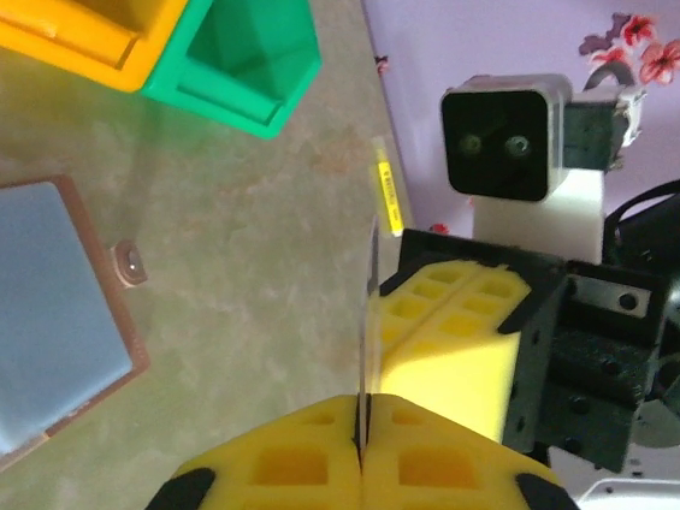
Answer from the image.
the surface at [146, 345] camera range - 25.0 cm
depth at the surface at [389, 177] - 62.0 cm
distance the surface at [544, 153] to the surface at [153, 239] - 20.9 cm
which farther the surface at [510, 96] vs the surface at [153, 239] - the surface at [153, 239]
